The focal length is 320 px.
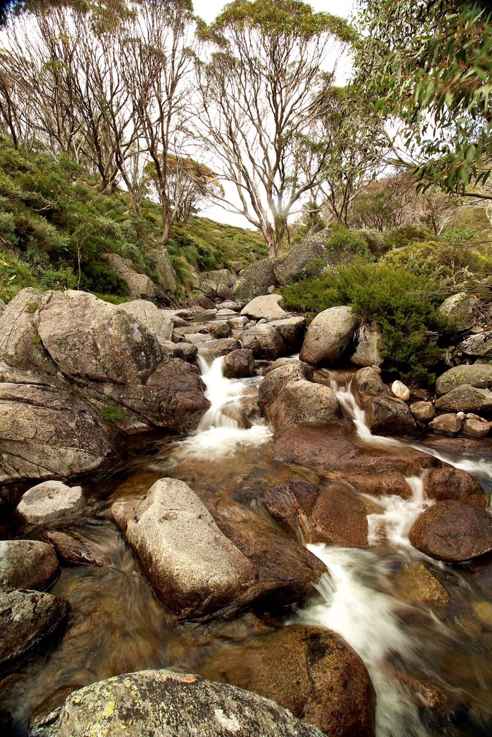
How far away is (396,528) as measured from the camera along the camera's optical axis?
14.1 ft

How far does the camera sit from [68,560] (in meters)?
3.50

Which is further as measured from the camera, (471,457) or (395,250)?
(395,250)

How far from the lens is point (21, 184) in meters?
12.3

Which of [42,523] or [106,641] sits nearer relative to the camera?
[106,641]

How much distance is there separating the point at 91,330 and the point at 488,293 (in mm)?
9422

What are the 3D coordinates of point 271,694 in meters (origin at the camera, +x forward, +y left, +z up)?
(2.34, -0.18, -2.35)

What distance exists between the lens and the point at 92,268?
41.8 ft

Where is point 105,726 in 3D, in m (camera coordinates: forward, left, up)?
(1.54, 0.67, -1.70)

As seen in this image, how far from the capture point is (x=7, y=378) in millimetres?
5566

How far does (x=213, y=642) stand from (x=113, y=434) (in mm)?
4106

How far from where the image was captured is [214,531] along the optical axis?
11.4ft

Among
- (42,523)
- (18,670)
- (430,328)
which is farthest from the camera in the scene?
(430,328)

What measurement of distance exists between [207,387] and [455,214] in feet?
99.4

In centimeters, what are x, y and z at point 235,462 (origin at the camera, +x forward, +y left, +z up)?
(564, 18, -163)

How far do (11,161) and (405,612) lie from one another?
64.7 feet

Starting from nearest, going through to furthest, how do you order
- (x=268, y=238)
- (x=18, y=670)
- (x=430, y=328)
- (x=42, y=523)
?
(x=18, y=670), (x=42, y=523), (x=430, y=328), (x=268, y=238)

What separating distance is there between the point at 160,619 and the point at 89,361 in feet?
14.8

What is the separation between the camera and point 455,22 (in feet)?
10.2

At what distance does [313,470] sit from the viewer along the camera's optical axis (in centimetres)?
519

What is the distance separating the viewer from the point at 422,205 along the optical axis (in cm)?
3089

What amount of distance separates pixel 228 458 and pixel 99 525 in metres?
2.28

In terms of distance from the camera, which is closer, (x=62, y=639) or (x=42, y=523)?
(x=62, y=639)
